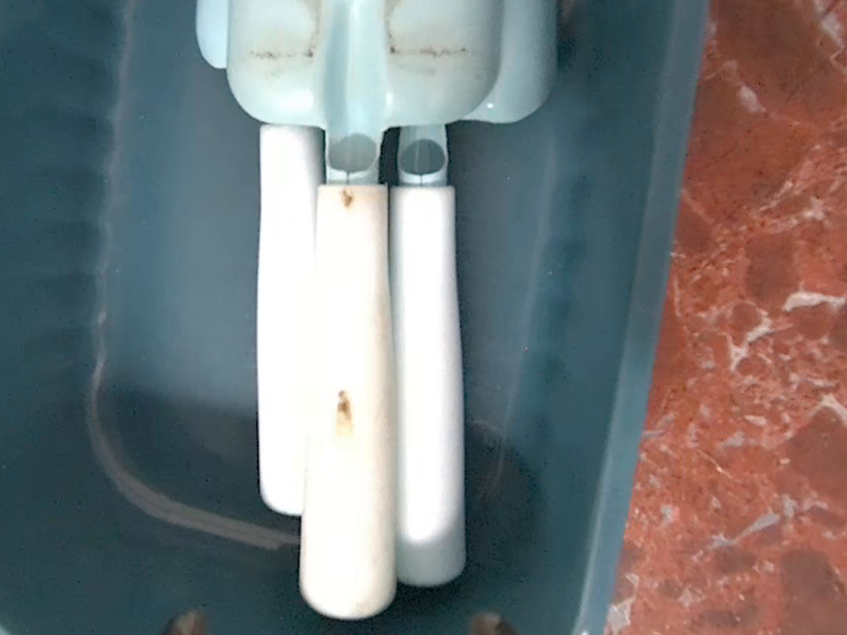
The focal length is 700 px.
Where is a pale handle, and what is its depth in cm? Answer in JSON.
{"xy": [351, 457], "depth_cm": 17.5}
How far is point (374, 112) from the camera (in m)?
0.173
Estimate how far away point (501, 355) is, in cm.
20.5
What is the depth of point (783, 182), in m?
0.191
